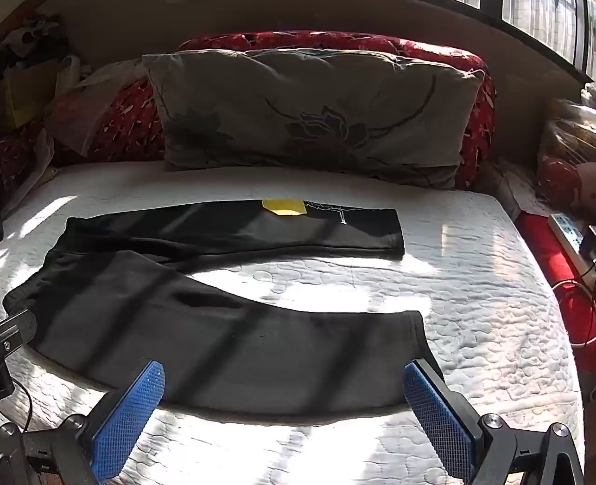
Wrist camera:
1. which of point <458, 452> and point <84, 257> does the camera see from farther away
point <84, 257>
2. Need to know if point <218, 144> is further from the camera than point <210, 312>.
yes
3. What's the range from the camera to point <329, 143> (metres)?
0.513 meters
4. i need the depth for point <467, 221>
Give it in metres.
0.439 meters
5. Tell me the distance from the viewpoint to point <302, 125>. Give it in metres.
0.493 meters
